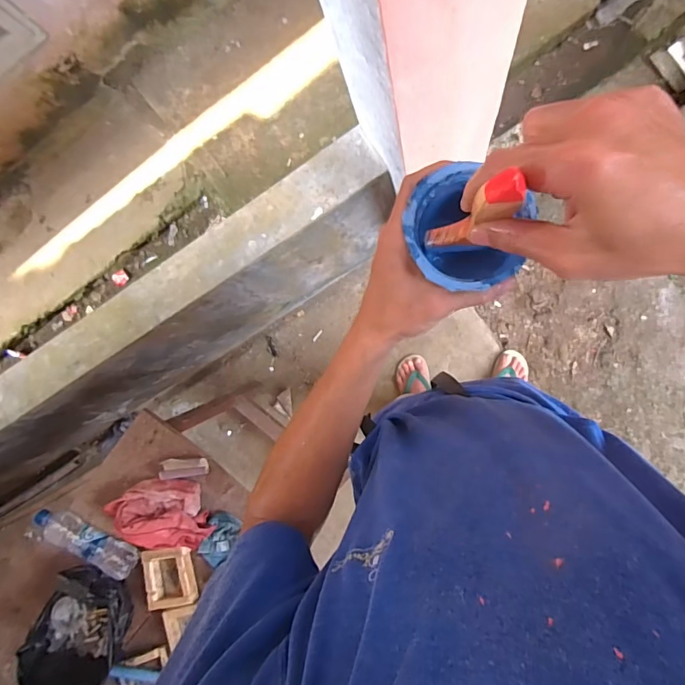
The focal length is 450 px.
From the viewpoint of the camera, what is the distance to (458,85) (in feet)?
1.884

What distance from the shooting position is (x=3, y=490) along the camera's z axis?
150.8 cm

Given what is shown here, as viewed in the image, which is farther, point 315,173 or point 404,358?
point 404,358

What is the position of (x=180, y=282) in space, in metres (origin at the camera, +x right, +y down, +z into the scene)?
(-0.346, -0.127, 0.980)

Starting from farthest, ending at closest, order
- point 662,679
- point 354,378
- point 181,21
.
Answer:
point 181,21, point 354,378, point 662,679

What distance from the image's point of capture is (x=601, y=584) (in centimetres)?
22.5

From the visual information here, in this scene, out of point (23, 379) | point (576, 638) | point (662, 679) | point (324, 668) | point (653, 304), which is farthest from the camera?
point (653, 304)

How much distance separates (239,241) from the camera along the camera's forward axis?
3.138 feet

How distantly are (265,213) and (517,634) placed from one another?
0.874 metres

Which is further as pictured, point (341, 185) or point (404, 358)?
point (404, 358)

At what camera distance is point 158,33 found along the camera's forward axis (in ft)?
6.878

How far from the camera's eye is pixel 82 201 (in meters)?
2.250

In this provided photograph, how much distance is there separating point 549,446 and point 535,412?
8.1 centimetres

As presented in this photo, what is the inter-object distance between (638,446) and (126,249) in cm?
225.7

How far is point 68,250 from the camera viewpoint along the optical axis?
2.187m

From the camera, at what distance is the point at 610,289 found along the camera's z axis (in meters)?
1.342

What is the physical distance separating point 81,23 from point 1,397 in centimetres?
165.6

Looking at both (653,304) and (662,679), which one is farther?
(653,304)

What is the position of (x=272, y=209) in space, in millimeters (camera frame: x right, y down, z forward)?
(-144, -275, 941)

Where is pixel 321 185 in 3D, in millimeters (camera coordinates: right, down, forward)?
(-40, -318, 923)

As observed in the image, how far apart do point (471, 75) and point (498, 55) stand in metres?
0.040

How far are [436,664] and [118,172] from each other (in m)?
2.534

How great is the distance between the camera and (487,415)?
1.472 ft
